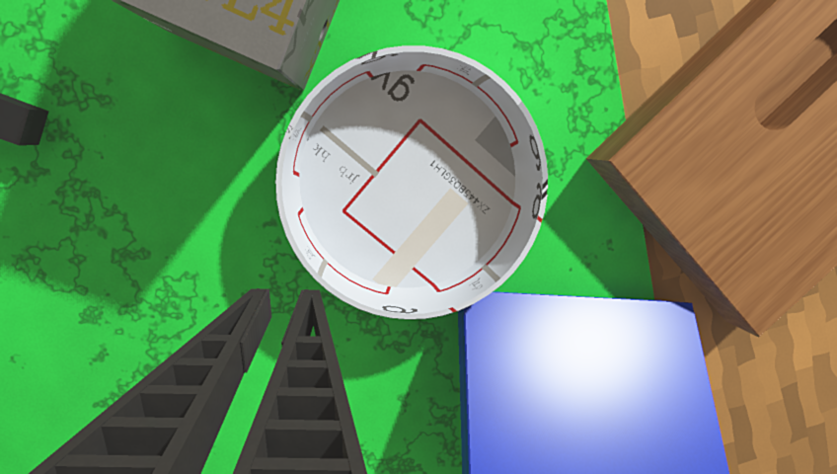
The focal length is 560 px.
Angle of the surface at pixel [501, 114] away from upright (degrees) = 17
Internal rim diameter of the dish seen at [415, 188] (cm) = 8
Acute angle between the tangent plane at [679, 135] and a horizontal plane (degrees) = 0
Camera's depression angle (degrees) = 78
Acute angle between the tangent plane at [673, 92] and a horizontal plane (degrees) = 89
